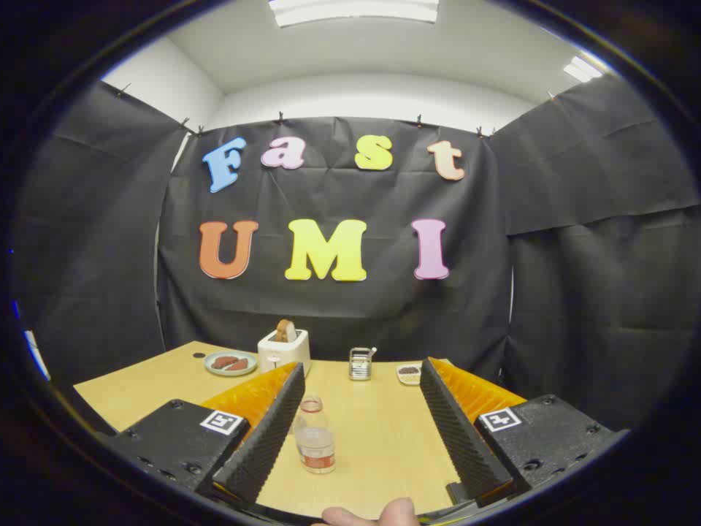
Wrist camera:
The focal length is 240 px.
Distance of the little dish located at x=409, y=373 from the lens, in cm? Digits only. 67.7
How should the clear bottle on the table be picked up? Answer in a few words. Grip its sides gently, keeping it upright.
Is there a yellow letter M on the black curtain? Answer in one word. Yes
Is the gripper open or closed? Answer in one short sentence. The gripper is open.
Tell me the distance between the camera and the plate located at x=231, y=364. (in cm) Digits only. 70.7
